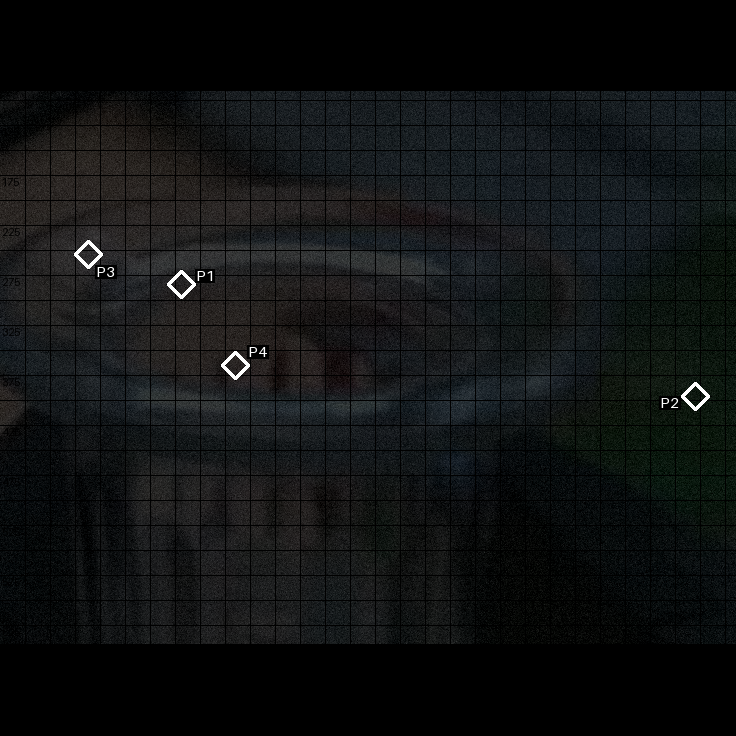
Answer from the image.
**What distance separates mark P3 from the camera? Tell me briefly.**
4.0 inches, roughly.

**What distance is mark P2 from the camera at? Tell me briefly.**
Looks like 10.8 inches.

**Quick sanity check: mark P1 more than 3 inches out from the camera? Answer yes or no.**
yes

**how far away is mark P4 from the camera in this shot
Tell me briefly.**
About 4.2 inches.

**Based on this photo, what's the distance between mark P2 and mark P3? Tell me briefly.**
About 8.2 inches apart.

